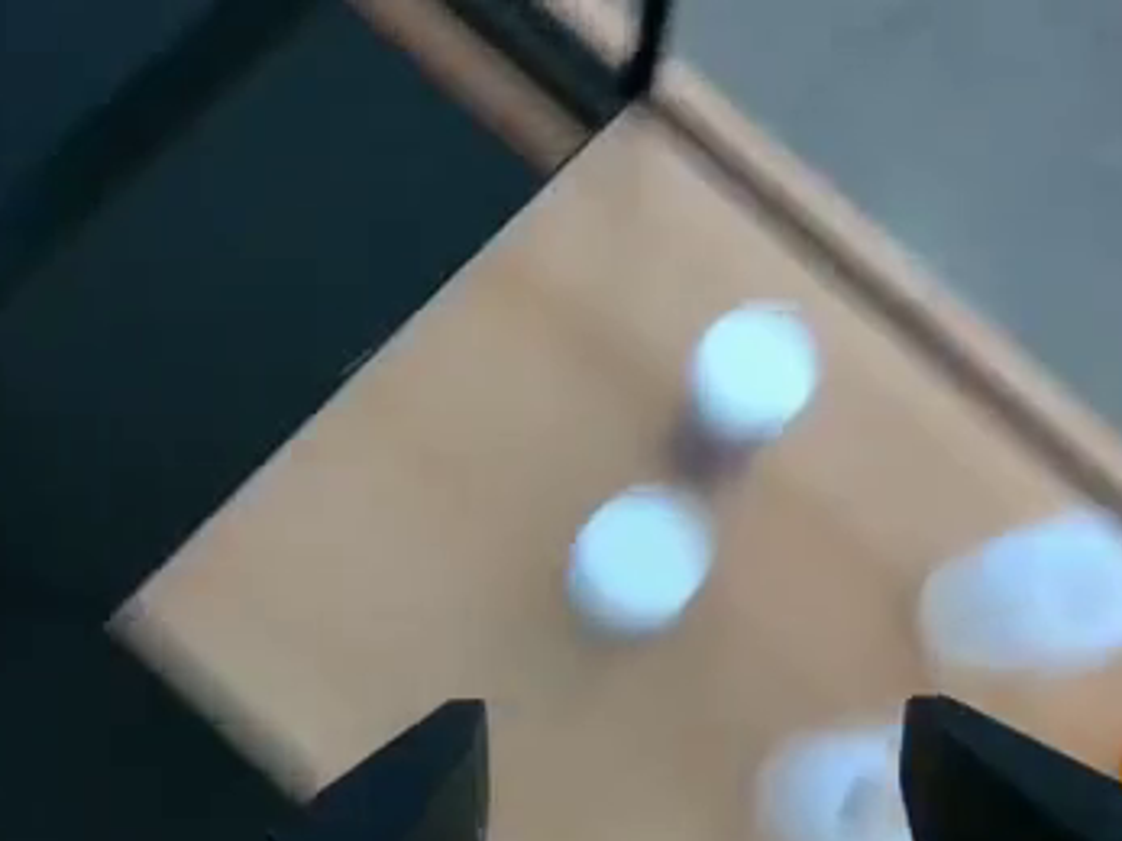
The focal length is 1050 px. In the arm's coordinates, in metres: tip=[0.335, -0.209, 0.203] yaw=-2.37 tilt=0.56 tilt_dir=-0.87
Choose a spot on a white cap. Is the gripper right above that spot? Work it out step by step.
White cap: pixel (645, 538)
Where the gripper would land: (641, 777)
Gap right in the picture ≈ -0.003 m
Gap up in the picture ≈ 0.047 m
Picture right, in the arm's axes = (cos(yaw), sin(yaw)) = (cos(-2.37), sin(-2.37)) = (-0.717, -0.697)
Picture up, in the arm's axes = (-sin(yaw), cos(yaw)) = (0.697, -0.717)
Move = gap right × picture right + gap up × picture up = -0.003 × (-0.717, -0.697) + 0.047 × (0.697, -0.717) = (0.035, -0.032) m
Target = tip + move = (0.335, -0.209) + (0.035, -0.032) = (0.370, -0.241) m
Length of the move = √(0.035² + (-0.032)²) = 0.047 m
Lined up (within 0.02 m)? 0.047 ≥ 0.02, so no
